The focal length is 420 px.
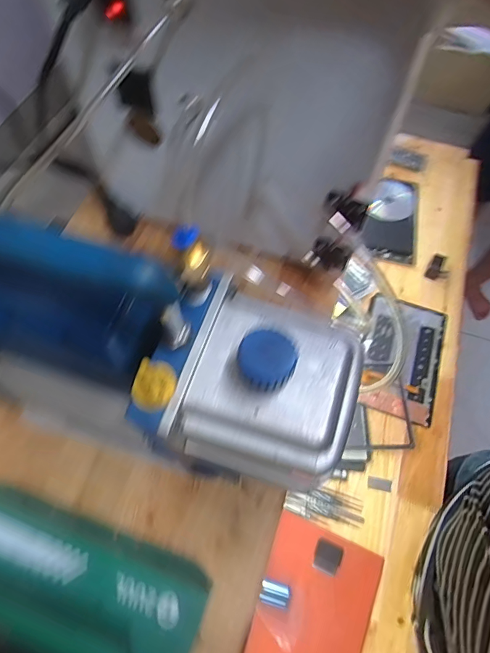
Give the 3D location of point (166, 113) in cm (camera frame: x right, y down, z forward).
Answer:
(-6.8, -18.6, 36.5)

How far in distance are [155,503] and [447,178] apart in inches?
32.91

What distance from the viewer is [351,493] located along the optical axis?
0.627 metres

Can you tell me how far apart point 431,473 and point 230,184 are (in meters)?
0.518

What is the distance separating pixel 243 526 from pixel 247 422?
0.152m

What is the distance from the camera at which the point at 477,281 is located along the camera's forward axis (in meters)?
1.306

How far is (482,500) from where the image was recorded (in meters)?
0.365

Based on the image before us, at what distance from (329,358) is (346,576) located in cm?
45.0

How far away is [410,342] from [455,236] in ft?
0.815

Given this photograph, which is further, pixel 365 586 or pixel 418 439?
pixel 418 439

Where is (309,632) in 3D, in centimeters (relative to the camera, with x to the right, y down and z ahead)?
(8.3, 39.5, 54.1)

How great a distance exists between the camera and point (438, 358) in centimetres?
72.8

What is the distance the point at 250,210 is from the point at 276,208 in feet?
0.088

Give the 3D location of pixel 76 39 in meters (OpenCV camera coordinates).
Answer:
(-0.131, -0.222, 0.325)

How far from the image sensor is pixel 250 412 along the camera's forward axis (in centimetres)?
25.8

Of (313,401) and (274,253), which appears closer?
(313,401)

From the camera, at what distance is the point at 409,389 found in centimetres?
70.1

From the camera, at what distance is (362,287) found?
75.1 cm

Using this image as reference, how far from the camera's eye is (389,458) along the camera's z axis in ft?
2.109

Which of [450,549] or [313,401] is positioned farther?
[450,549]

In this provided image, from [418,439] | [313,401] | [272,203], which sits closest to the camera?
[313,401]

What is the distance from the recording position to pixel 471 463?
0.644 m

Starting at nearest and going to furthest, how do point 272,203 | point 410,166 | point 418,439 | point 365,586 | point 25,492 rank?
point 25,492 < point 272,203 < point 365,586 < point 418,439 < point 410,166
